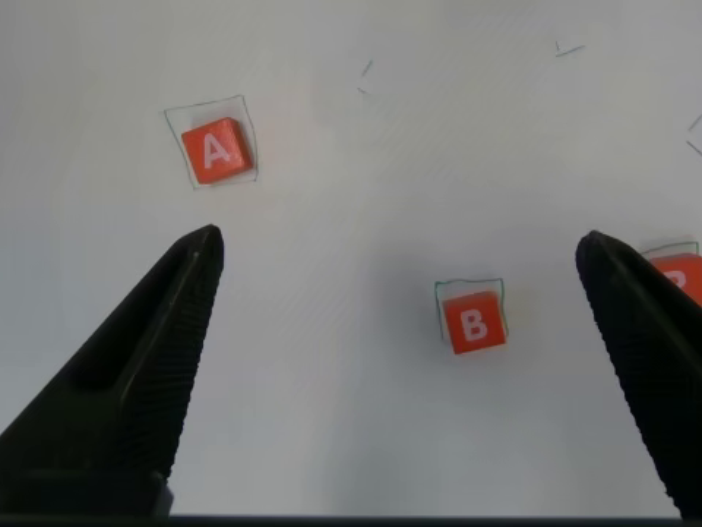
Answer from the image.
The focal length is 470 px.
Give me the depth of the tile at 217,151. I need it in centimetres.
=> 26.5 centimetres
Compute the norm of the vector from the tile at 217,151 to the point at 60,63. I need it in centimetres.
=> 11.5 centimetres
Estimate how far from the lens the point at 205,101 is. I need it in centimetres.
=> 27.7 centimetres
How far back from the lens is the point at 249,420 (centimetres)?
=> 30.1 centimetres
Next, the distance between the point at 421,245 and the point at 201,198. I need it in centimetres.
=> 13.5 centimetres
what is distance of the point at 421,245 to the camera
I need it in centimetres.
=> 27.7 centimetres
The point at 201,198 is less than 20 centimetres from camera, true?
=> Nope
